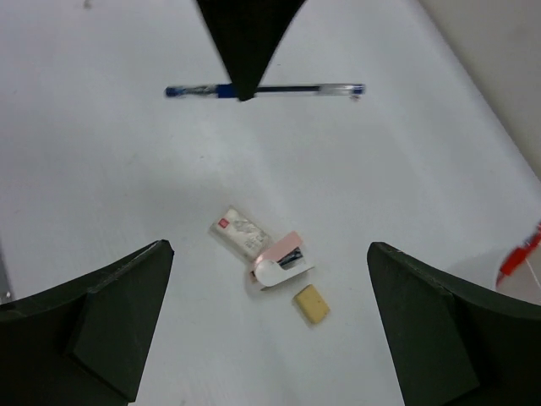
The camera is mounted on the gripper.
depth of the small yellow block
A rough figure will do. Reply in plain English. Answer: From the lens, the small yellow block is about 328 mm away.
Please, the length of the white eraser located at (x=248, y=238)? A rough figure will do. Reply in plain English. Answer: The maximum extent of the white eraser located at (x=248, y=238) is roughly 52 mm.
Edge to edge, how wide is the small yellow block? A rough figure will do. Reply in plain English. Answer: Side to side, the width of the small yellow block is about 25 mm.
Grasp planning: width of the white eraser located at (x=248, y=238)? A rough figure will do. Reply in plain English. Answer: For the white eraser located at (x=248, y=238), the width is 31 mm.
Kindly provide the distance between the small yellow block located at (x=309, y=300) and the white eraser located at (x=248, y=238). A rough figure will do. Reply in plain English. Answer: The real-world distance between the small yellow block located at (x=309, y=300) and the white eraser located at (x=248, y=238) is approximately 86 mm.
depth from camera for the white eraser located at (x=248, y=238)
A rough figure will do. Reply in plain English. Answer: The camera is separated from the white eraser located at (x=248, y=238) by 329 mm.
